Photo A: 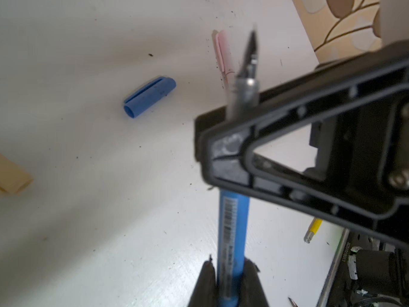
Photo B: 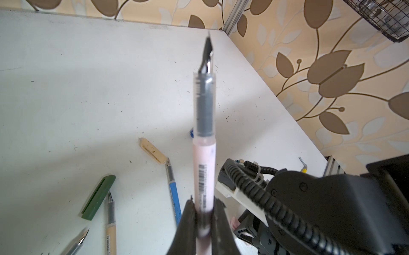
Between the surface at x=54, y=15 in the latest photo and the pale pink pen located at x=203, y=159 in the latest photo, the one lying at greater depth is the surface at x=54, y=15 in the latest photo.
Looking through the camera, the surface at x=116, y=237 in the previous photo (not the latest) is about 0.165 metres away.
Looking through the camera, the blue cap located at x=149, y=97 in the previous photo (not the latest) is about 0.196 metres away.
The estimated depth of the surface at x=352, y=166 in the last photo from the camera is 0.558 metres.
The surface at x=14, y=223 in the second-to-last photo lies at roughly 0.139 metres from the camera.
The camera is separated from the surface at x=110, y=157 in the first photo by 0.176 metres.
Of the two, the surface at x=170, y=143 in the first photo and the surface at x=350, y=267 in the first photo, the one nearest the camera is the surface at x=170, y=143 in the first photo.
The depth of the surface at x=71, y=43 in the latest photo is 0.307 metres.
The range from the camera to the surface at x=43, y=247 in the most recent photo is 0.168 metres.
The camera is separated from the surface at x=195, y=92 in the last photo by 0.062 metres.
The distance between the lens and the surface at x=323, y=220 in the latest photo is 0.095 metres.
